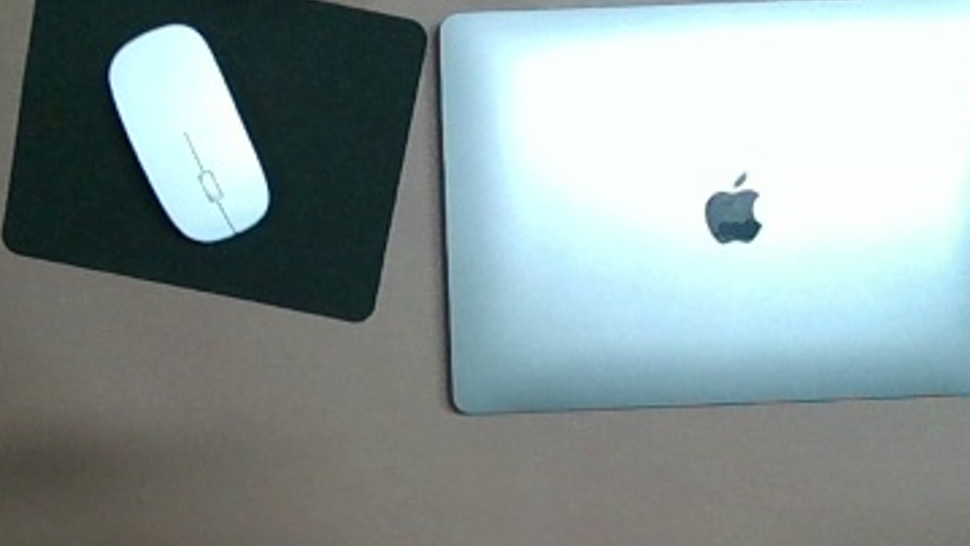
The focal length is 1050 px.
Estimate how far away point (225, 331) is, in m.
0.575
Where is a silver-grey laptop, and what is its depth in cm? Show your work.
Position in the image: (741, 201)
Endpoints: (728, 5), (743, 400)
Apparent size = sqrt((743 - 728)**2 + (400 - 5)**2) = 395 px
Real size ~ 20.8 cm
Distance = focal length * real size / apparent size = 1050 * 20.8 / 395 = 55.3 cm
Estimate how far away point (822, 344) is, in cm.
56.9
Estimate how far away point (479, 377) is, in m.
0.573
